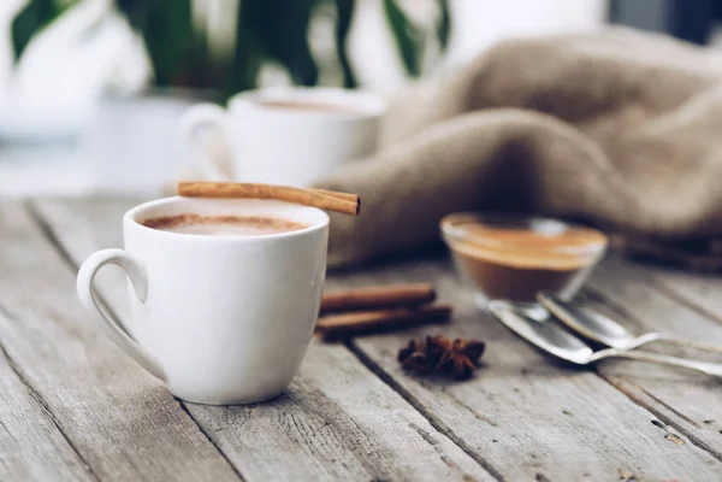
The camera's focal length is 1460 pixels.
Could you tell me how long the second white cup is in the real world? Roughly is fine.
Answer:
At full length, the second white cup measures close to 110 millimetres.
Which is more close to camera, the mug rim at pixel column 219, row 239 or the glass bowl?
Answer:
Between the mug rim at pixel column 219, row 239 and the glass bowl, the one that comes first in depth is the mug rim.
Find the depth of the second white cup. Roughly is fine.
Answer:
In camera coordinates, the second white cup has a depth of 796 millimetres.
Regardless of distance from the camera, is the glass bowl or the star anise bigger?
Answer:
The larger object between the glass bowl and the star anise turns out to be the glass bowl.
Estimate the real-world distance between the mug rim at pixel column 219, row 239 and the white mug at pixel column 217, row 299. Roughly is fine.
Answer:
distance from the mug rim at pixel column 219, row 239 to the white mug at pixel column 217, row 299 is roughly 25 millimetres
